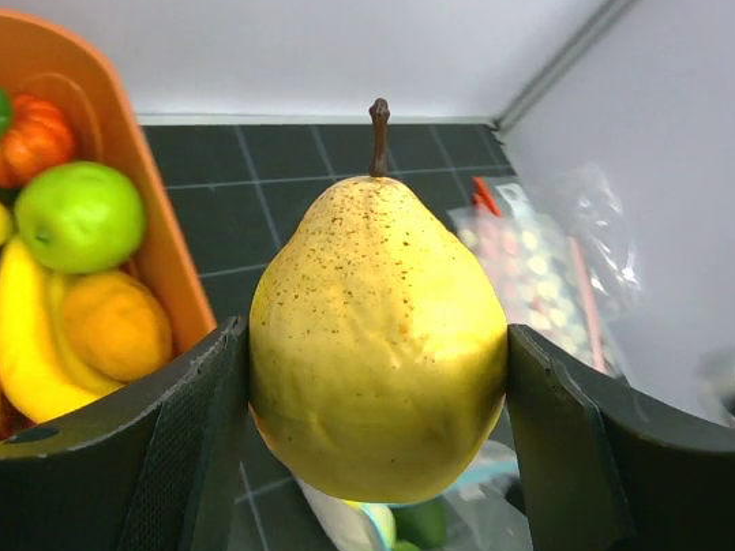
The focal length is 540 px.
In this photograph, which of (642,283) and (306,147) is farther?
(642,283)

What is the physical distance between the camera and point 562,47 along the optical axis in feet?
2.658

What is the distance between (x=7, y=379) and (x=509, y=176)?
0.723 m

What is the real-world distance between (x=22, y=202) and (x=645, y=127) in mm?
750

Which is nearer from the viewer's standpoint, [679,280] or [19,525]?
[19,525]

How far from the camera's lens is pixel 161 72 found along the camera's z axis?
0.575 metres

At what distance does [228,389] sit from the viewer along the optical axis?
113 mm

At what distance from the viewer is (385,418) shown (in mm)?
111

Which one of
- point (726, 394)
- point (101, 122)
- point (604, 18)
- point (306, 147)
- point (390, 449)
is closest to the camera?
point (390, 449)

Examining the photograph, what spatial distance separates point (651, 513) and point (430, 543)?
486mm

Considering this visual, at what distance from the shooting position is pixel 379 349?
111 millimetres

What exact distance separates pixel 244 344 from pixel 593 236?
0.789 m

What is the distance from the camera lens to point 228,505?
11.6cm

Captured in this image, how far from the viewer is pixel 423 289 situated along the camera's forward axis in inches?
4.58

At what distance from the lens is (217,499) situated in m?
0.107

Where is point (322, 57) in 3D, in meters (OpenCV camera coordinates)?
(-0.054, -0.263, 0.645)

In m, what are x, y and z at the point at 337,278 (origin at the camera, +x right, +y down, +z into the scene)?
(-0.006, 0.001, 0.118)

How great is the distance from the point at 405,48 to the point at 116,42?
0.342 metres

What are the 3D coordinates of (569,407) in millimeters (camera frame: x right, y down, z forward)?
(34, 22, 88)

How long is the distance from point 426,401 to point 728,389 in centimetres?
20.3

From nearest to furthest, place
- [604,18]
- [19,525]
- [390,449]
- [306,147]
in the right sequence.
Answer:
1. [19,525]
2. [390,449]
3. [306,147]
4. [604,18]

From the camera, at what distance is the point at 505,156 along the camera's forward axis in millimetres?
882

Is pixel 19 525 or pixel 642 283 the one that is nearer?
pixel 19 525
